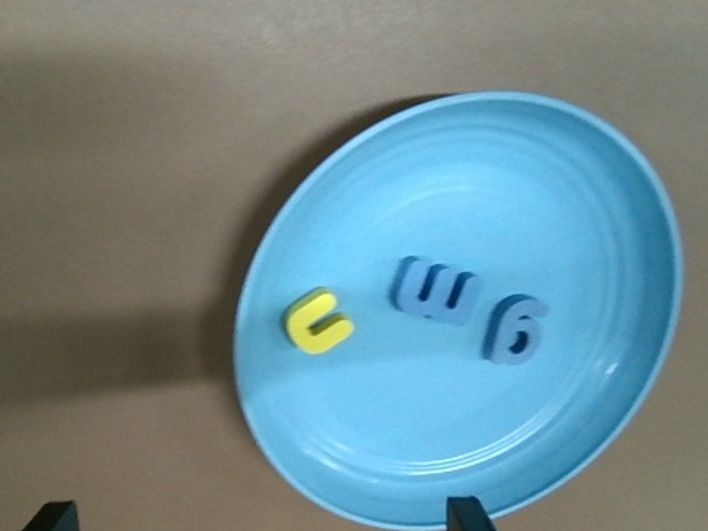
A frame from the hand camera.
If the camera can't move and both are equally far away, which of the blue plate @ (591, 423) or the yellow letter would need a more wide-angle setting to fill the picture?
the blue plate
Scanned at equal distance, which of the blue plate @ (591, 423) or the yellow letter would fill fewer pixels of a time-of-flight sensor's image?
the yellow letter
